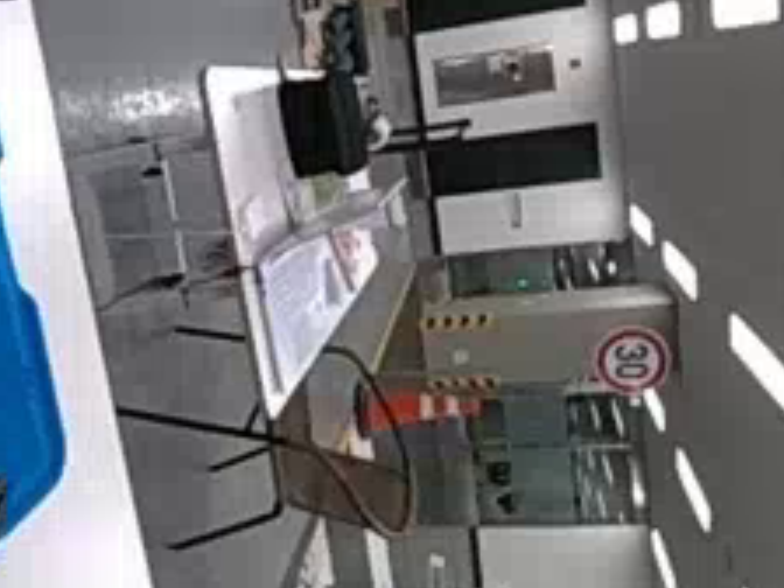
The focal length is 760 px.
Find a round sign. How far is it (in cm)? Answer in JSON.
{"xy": [631, 355], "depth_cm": 479.9}
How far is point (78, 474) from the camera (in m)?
0.63
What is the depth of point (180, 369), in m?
2.59
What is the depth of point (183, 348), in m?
2.63
